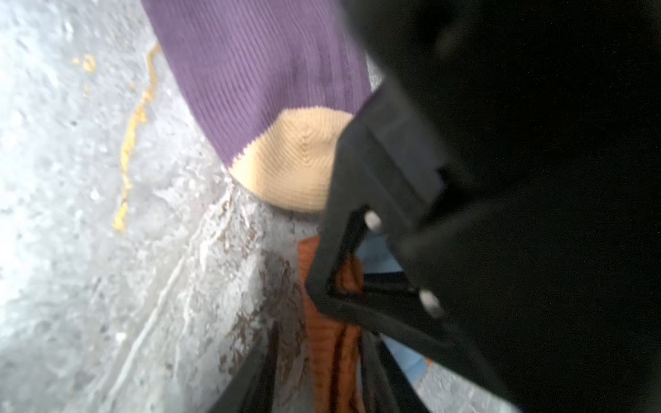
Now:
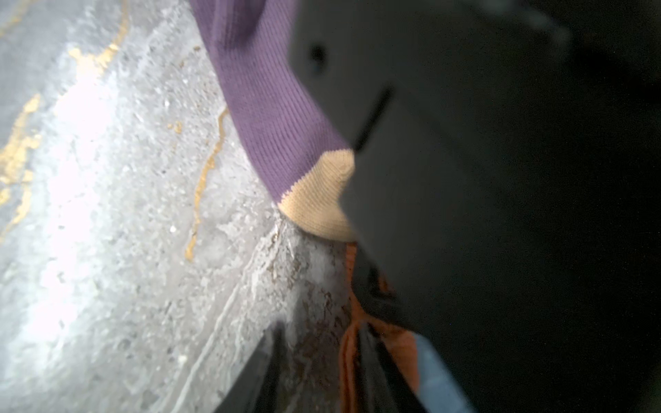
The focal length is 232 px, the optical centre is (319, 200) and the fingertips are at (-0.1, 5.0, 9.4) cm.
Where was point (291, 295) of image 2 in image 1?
[246, 264]
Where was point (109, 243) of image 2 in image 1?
[3, 212]
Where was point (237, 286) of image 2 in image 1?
[183, 258]
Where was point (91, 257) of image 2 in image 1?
out of view
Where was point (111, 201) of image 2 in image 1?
[0, 159]
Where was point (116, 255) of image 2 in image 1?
[17, 227]
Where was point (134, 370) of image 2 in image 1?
[59, 352]
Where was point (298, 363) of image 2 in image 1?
[253, 329]
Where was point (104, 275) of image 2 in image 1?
[4, 251]
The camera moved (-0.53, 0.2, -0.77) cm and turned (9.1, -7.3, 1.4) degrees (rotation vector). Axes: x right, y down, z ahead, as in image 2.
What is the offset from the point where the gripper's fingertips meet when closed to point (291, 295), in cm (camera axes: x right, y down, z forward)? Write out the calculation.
In image 1: (246, 264)
Lens distortion: small
Without the rotation = (246, 264) rotated by (-9.1, 7.3, -1.4) degrees = (276, 305)
Parallax in x = 276 − 291 = -15 px
Pixels from centre = 276 − 319 = -43 px
Depth = (focal length × move right − pixels from centre × move ahead) / parallax = (232 × (-0.53) − (-43) × (-0.77)) / (-15) = (-122.96 − 33.11) / (-15) = -156.07 / (-15) = 10.4 cm
Right of the camera ≈ -1.3 cm
Down from the camera ≈ 4.0 cm
Offset = (right, down, depth) − fingertips = (-1.3, 4.0, 10.4) − (-0.1, 5.0, 9.4) = (-1.2, -1.0, 1.0) cm
Would the fingertips close on that exact spot? maybe
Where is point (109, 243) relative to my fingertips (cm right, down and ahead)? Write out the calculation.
In image 1: (3, 212)
Lens distortion: small
Without the rotation = (3, 212) rotated by (-9.1, 7.3, -1.4) degrees = (71, 252)
Parallax in x = 71 − 109 = -38 px
Pixels from centre = 71 − 319 = -248 px
Depth = (focal length × move right − pixels from centre × move ahead) / parallax = (232 × (-0.53) − (-248) × (-0.77)) / (-38) = (-122.96 − 190.96) / (-38) = -313.92 / (-38) = 8.3 cm
Right of the camera = (x − centre x) × depth / focal length = (109 − 319) × 8.3 / 232 = -7.5 cm
Down from the camera = (y − centre y) × depth / focal length = (243 − 200) × 8.3 / 232 = 1.5 cm
Offset = (right, down, depth) − fingertips = (-7.5, 1.5, 8.3) − (-0.1, 5.0, 9.4) = (-7.4, -3.5, -1.1) cm
Would the fingertips close on that exact spot? no
